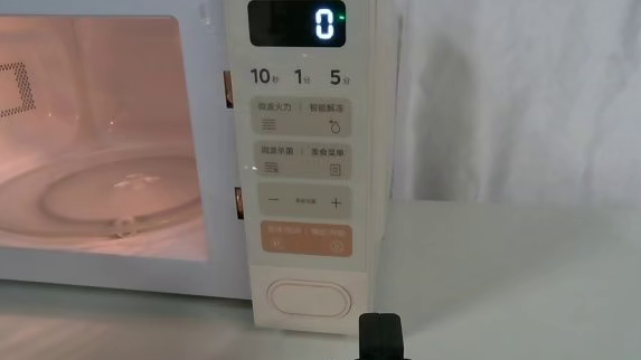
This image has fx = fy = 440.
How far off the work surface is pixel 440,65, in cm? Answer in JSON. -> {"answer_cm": 15.2}
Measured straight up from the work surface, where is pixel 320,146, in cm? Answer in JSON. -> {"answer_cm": 15.1}
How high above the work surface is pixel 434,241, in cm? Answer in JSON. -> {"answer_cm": 0.0}
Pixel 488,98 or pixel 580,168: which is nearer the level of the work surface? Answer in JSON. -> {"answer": "pixel 580,168"}
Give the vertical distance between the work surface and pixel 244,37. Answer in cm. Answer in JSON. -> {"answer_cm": 21.1}
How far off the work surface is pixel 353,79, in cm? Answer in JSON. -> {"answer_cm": 19.1}
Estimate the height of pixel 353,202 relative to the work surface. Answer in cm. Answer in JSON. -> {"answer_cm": 11.7}
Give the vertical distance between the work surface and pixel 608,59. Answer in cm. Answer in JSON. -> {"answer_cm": 16.7}
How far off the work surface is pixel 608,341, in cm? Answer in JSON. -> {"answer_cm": 0.0}
